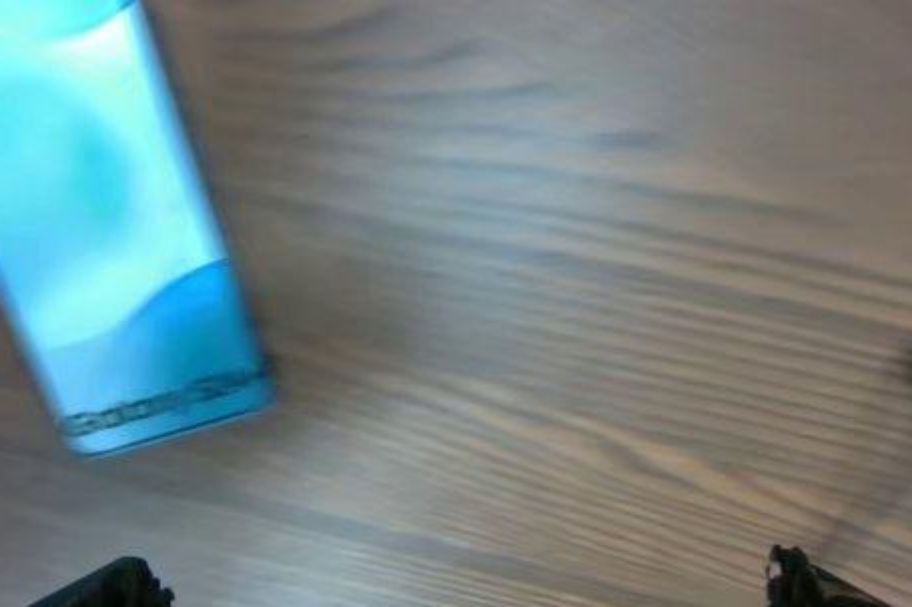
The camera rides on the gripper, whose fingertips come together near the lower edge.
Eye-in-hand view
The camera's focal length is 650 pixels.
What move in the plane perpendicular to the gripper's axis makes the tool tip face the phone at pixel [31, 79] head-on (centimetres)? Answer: Left by 13.8 cm, up by 6.3 cm
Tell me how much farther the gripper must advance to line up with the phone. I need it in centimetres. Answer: About 15.1 cm
